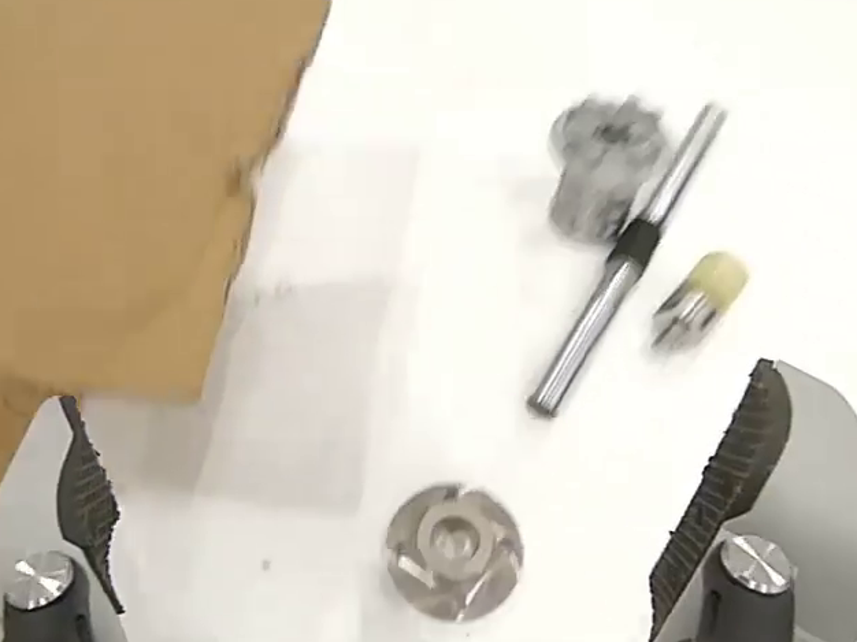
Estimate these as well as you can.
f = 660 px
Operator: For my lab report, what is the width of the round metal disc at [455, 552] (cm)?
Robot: 5.7 cm.
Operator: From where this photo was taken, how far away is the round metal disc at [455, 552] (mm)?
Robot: 271 mm.
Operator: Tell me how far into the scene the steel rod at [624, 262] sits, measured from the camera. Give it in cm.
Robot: 31.9 cm.
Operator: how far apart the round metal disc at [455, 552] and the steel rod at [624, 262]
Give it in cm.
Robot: 16.1 cm.
